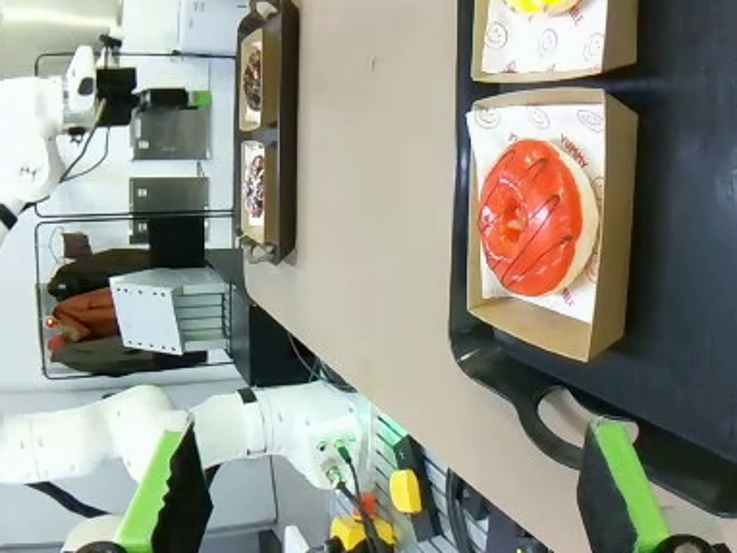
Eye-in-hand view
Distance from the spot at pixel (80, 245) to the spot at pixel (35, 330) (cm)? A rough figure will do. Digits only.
63
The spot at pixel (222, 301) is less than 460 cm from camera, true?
yes
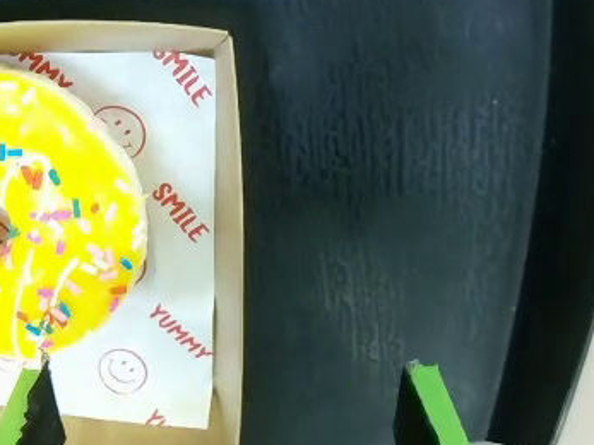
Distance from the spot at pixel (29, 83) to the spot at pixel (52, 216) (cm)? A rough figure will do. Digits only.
4
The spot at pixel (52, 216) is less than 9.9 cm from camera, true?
no
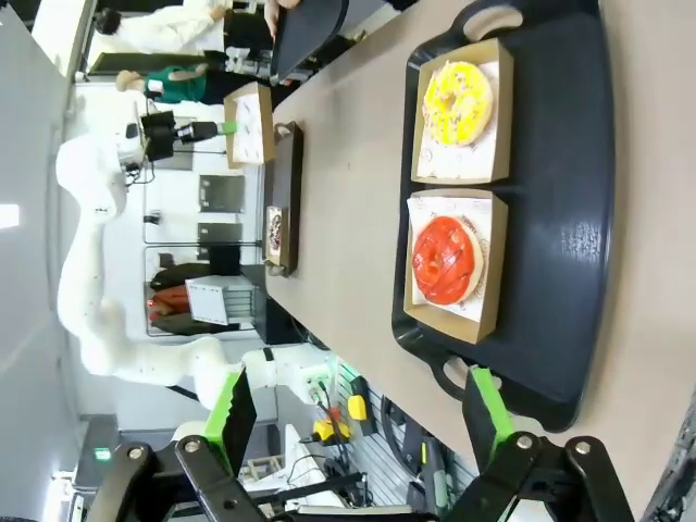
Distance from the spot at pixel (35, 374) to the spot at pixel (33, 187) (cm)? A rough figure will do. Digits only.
170
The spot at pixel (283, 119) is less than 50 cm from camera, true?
no
